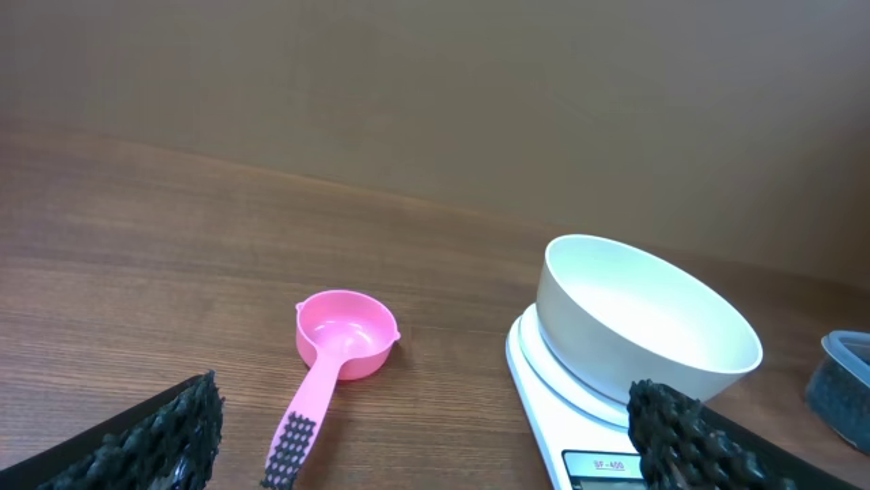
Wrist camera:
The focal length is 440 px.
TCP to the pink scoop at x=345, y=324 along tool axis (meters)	0.215
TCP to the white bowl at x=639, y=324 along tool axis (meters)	0.258
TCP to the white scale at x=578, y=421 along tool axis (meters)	0.156
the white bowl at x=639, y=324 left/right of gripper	right
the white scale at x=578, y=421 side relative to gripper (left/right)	right
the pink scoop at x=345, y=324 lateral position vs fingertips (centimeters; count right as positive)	-7.1
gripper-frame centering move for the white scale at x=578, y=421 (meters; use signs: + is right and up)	0.102, -0.178
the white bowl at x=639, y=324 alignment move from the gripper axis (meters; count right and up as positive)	0.186, -0.169
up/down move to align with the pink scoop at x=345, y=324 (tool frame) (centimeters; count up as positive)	-13.7
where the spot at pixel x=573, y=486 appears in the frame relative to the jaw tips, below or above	below
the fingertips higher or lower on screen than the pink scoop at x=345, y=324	lower
